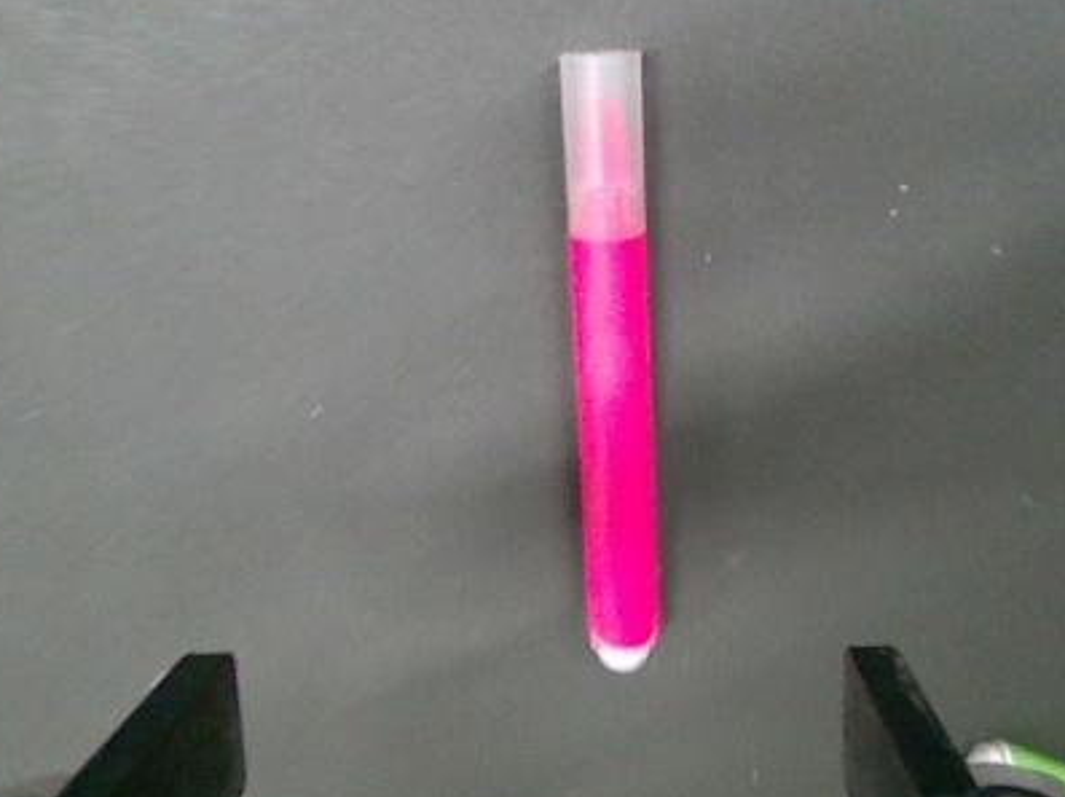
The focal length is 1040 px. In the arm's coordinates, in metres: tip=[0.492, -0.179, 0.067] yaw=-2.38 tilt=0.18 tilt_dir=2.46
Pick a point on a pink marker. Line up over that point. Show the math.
Pink marker: at (599, 84)
Where the gripper would land: (558, 513)
Gap right in the image ~ 0.012 m
Gap up in the image ~ 0.095 m
Image right, in the arm's axes = (cos(yaw), sin(yaw)) = (cos(-2.38), sin(-2.38)) = (-0.724, -0.690)
Image up, in the arm's axes = (-sin(yaw), cos(yaw)) = (0.690, -0.724)
Move = gap right * image right + gap up * image up = 0.012 * (-0.724, -0.690) + 0.095 * (0.690, -0.724) = (0.057, -0.077) m
Goal = tip + move = (0.492, -0.179) + (0.057, -0.077) = (0.549, -0.256) m
Length of the move = sqrt(0.057**2 + (-0.077)**2) = 0.096 m
Lined up before the move (within 0.02 m)? 0.096 >= 0.02, so no
